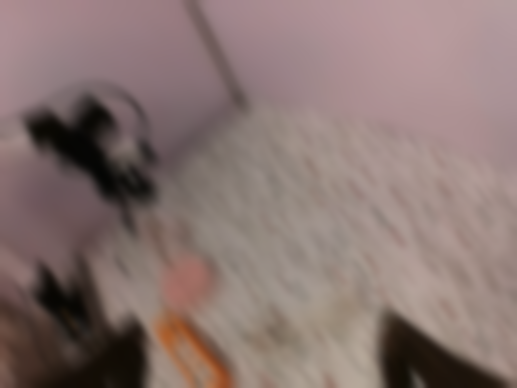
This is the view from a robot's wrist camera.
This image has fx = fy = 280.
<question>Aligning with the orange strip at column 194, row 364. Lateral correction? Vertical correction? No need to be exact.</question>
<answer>left by 4 in, then down by 11 in</answer>
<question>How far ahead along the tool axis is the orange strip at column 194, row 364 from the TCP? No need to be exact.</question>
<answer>about 6 in</answer>
